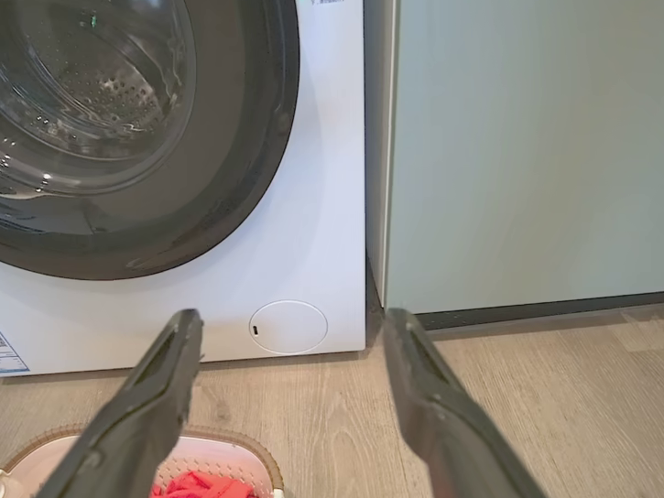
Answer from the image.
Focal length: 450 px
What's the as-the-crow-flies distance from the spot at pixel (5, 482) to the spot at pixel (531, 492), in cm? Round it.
53
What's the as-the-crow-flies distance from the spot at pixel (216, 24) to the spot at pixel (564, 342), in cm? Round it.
67
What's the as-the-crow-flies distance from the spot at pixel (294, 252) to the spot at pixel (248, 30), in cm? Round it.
27
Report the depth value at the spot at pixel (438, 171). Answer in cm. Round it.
54
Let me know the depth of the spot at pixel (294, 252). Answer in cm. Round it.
56
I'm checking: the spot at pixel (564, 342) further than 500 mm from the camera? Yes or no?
yes
